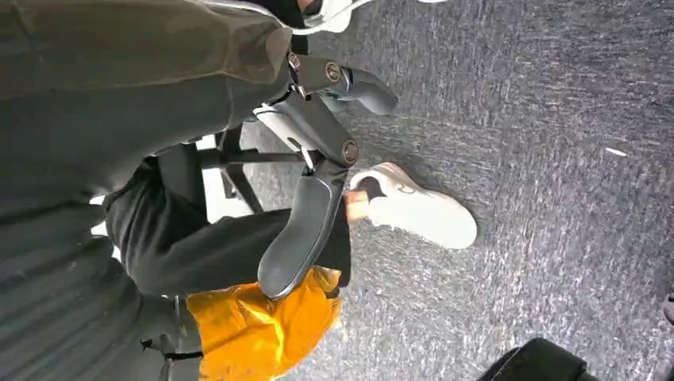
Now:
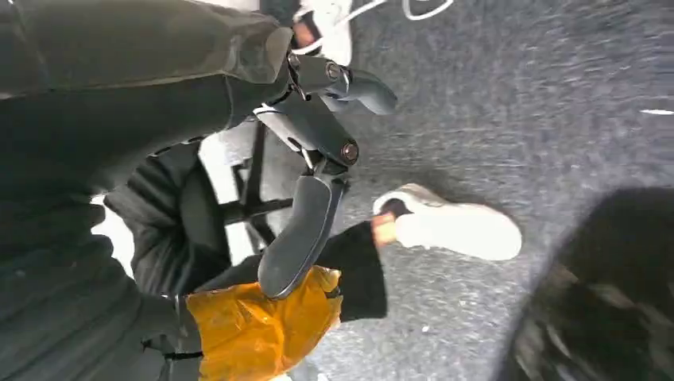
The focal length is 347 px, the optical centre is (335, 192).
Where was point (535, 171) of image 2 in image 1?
[502, 177]
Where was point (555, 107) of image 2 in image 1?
[533, 125]
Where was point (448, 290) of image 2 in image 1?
[405, 263]
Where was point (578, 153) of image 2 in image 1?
[541, 171]
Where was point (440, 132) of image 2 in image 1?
[424, 121]
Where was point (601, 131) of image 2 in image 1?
[565, 156]
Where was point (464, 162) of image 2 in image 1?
[441, 154]
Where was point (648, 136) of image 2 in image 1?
[602, 170]
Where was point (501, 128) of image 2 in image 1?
[480, 131]
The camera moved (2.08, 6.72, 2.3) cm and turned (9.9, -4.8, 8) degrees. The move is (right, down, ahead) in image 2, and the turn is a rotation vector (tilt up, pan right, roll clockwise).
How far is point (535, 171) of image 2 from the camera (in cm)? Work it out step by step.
Match in image 1: (502, 177)
Lens distortion: small
Corrected for the turn = (502, 177) rotated by (-9.9, 4.8, -8) degrees = (540, 211)
Disparity in y = 211 - 171 = 40 px
Pixels from centre = 211 - 192 = 19 px
Depth = (focal length · move down - pixels from centre · move ahead) / disparity = (347 · 6.72 - 19 · 2.3) / 40 = (2331.84 - 43.7) / 40 = 2288.14 / 40 = 57.2 cm
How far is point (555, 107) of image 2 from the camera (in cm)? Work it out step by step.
Match in image 1: (533, 125)
Lens distortion: small
Corrected for the turn = (533, 125) rotated by (-9.9, 4.8, -8) degrees = (560, 154)
Disparity in y = 154 - 107 = 47 px
Pixels from centre = 154 - 192 = -38 px
Depth = (focal length · move down - pixels from centre · move ahead) / disparity = (347 · 6.72 - (-38) · 2.3) / 47 = (2331.84 - (-87.4)) / 47 = 2419.24 / 47 = 51.5 cm
